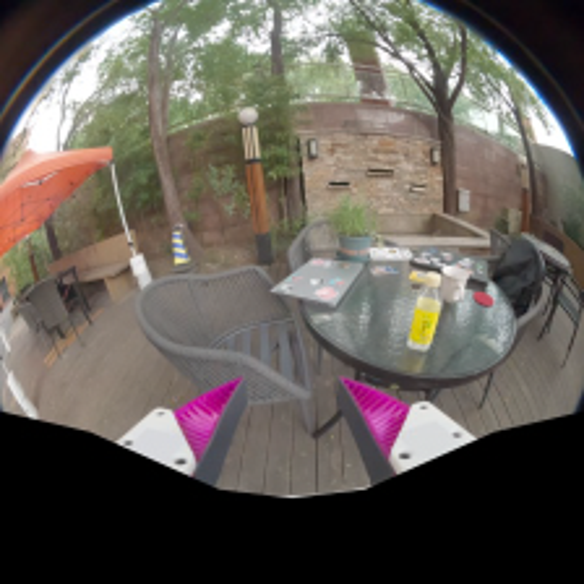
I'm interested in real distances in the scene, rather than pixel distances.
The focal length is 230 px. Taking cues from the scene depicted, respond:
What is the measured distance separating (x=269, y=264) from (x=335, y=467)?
2535 mm

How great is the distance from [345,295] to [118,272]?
116.13 inches

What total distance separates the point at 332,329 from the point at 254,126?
2615 millimetres

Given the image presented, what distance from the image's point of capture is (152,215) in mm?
3101

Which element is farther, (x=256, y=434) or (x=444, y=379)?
(x=256, y=434)

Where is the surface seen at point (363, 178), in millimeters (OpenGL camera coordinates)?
(1125, 1796, -3214)

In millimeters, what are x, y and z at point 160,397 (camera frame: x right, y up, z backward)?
(-825, -662, -1115)

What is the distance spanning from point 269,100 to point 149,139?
6.061ft

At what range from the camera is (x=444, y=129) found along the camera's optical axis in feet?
8.265

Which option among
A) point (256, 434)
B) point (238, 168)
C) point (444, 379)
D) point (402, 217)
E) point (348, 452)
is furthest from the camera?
point (402, 217)

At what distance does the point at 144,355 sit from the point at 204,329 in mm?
932

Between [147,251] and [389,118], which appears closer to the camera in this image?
[389,118]

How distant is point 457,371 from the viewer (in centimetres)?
35.3

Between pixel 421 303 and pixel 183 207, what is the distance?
3.686 meters

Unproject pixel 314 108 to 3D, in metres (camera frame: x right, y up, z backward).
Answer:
(0.323, 2.846, -2.672)

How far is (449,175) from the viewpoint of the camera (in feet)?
9.625

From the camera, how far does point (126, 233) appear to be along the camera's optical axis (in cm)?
231.2

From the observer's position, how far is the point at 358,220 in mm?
835

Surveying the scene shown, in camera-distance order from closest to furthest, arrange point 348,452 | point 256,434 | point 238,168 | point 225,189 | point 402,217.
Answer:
point 348,452 → point 256,434 → point 225,189 → point 238,168 → point 402,217

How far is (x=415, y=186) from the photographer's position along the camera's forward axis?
320.8 centimetres

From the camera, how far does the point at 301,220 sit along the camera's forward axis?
3482 millimetres

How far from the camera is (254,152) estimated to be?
2246 millimetres

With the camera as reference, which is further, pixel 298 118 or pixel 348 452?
pixel 298 118
